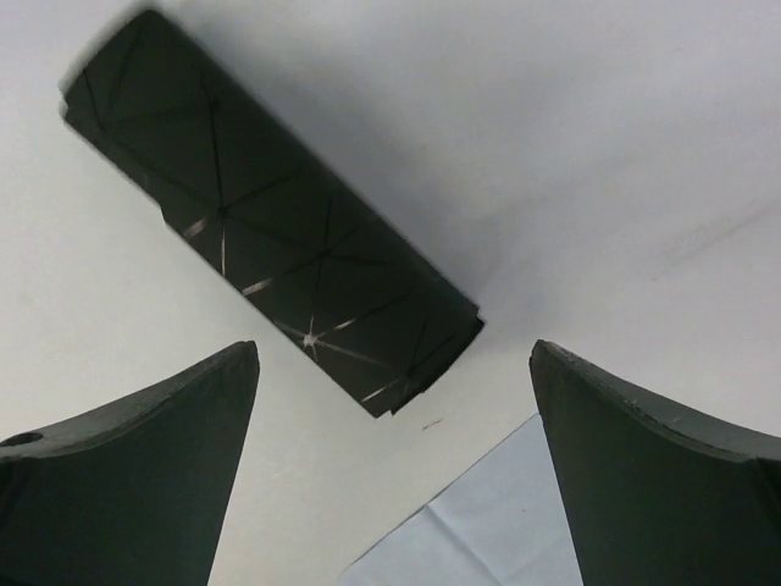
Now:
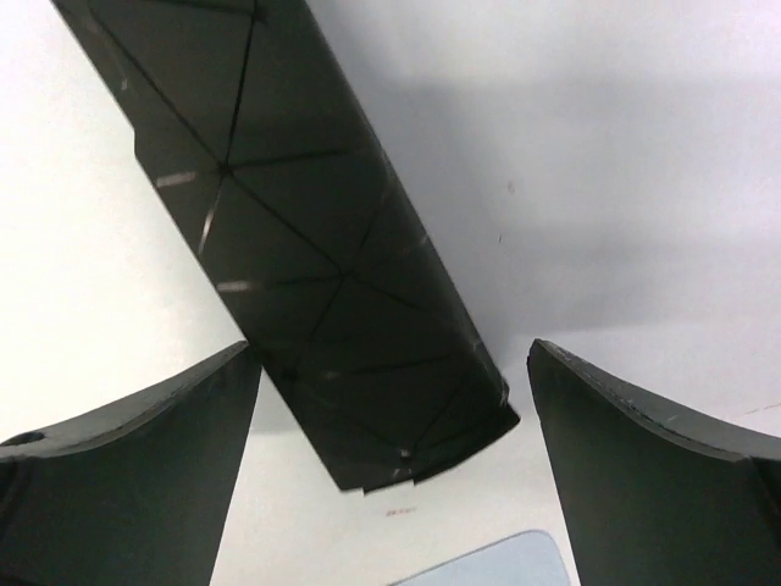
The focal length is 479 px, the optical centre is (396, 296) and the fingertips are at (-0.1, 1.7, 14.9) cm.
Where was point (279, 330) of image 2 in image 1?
[291, 307]
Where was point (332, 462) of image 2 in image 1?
[359, 395]
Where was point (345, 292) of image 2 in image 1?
[327, 266]
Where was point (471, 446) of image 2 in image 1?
[456, 351]
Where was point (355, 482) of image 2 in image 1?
[383, 407]
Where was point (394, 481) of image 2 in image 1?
[410, 396]
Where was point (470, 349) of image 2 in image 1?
[431, 284]
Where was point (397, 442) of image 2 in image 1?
[398, 364]
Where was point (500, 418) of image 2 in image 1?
[470, 323]
